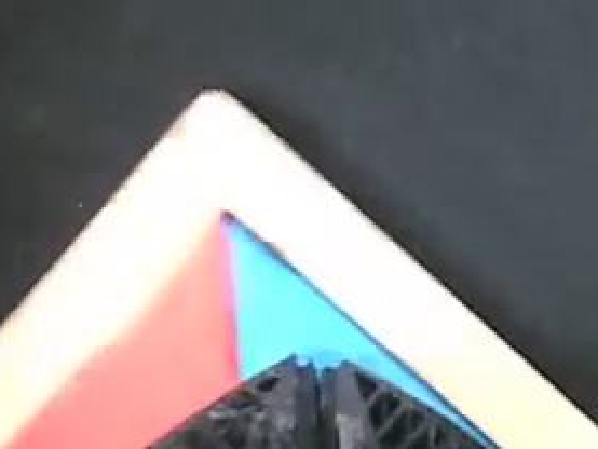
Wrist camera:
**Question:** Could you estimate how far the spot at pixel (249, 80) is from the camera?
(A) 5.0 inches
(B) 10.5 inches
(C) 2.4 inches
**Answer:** A

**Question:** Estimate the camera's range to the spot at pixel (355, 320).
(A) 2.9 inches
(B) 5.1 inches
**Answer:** B

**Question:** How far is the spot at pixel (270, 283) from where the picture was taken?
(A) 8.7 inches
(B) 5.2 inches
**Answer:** B

